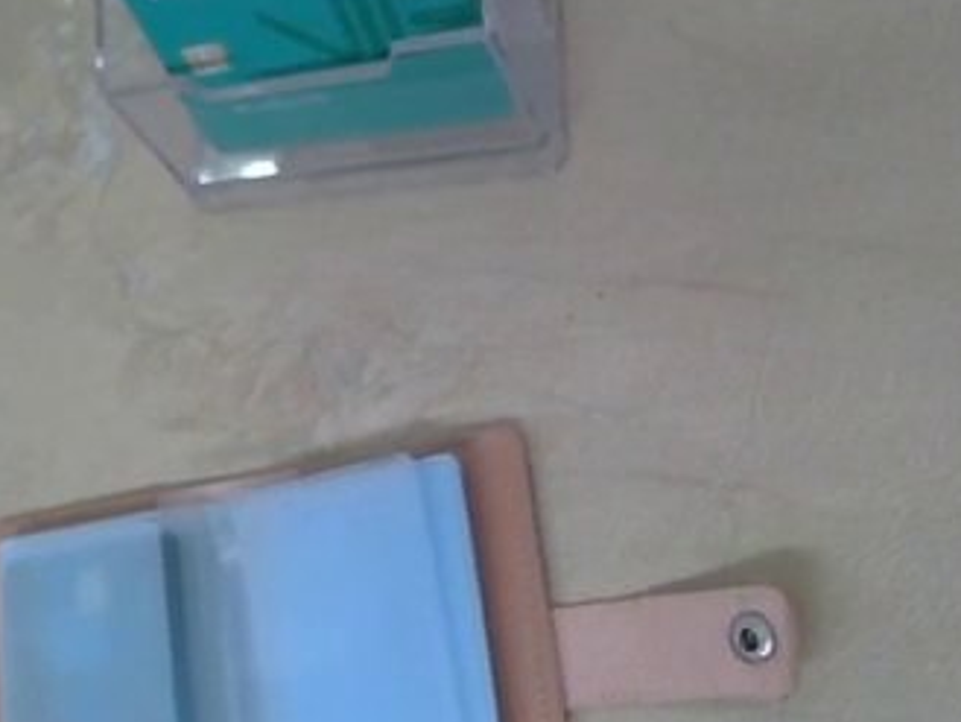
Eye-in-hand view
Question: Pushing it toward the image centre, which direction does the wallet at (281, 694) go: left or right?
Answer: right

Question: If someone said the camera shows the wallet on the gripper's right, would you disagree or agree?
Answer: disagree

